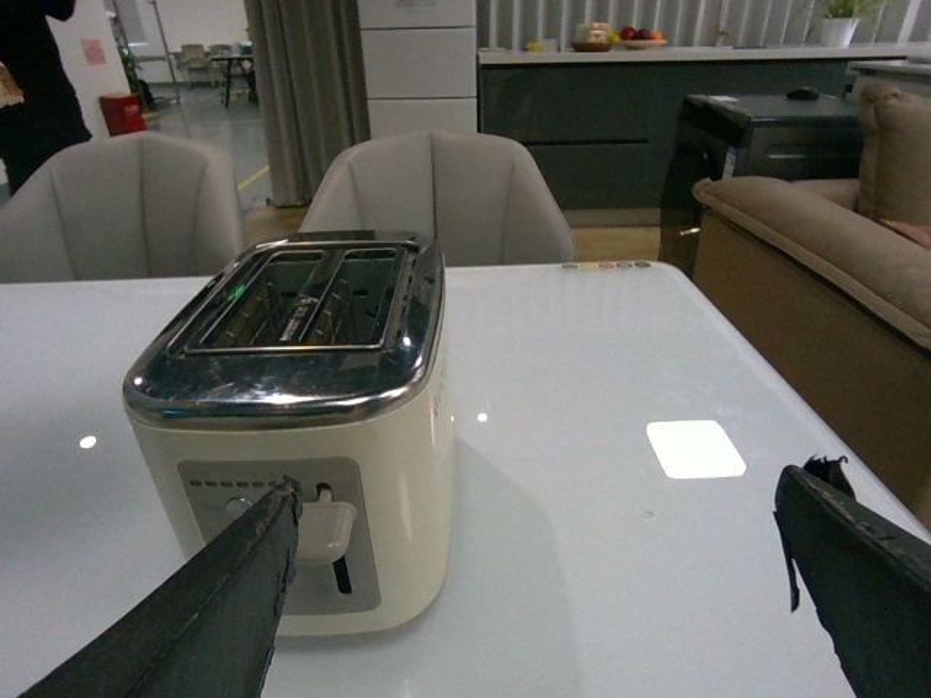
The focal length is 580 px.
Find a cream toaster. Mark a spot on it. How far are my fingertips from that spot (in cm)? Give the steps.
Where the fingertips would meet: pixel (512, 485), depth ≈ 10.0 cm
Cream toaster: pixel (306, 422), depth ≈ 24.7 cm
Ahead = object depth − fingertip depth = 24.7 − 10.0 = 14.7 cm
Right of the fingertips ≈ -7.7 cm
Down from the fingertips ≈ 0.6 cm
Total distance = √(ahead² + right² + down²) = √(14.7² + (-7.7)² + 0.6²) = 16.6 cm
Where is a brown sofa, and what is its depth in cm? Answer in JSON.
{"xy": [816, 247], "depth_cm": 120.5}
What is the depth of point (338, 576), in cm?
29.1
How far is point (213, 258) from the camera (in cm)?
96.4
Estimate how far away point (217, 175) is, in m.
0.993
